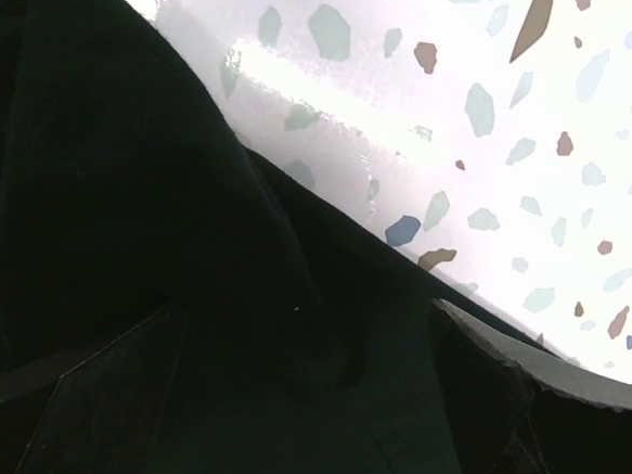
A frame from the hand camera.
how far between the surface at (361, 24) and the surface at (177, 317)
[inches]
4.5

How far from the camera would you say the surface at (123, 442) is (inches)?
4.1

Assess if the surface at (516, 169) is at a larger distance from the camera than the surface at (283, 230). Reply YES or NO.
YES

Measure the surface at (168, 299) to the surface at (516, 169), straight line. [inches]
5.8

